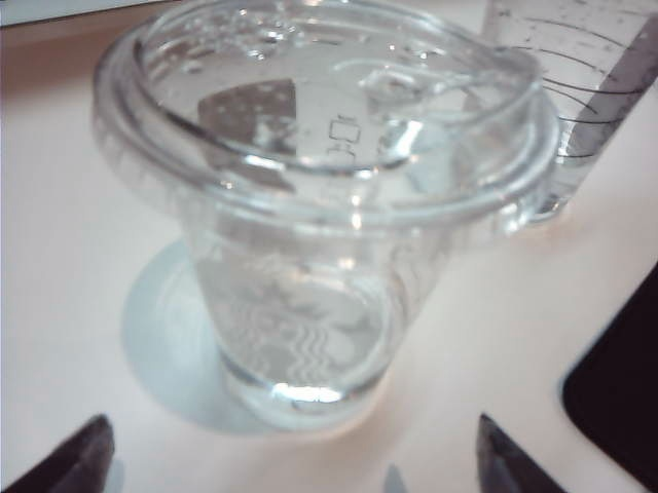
The 3D distance between the surface at column 85, row 282 and the surface at column 595, row 85 comes to 8.8 inches.
The surface at column 640, row 260 sits 9.5 inches from the camera.
Seen from the camera, the surface at column 622, row 74 lies at a depth of 7.5 inches.
Taking depth into account, the surface at column 26, row 422 and the surface at column 592, row 461 are 7.3 inches apart.
The direct distance between the surface at column 640, row 260 and the surface at column 622, row 74 works out to 3.9 inches.
Along the camera's viewing axis, the surface at column 449, row 231 is 9.4 inches out.
From where the picture was taken, the surface at column 592, row 461 is about 6.3 inches away.
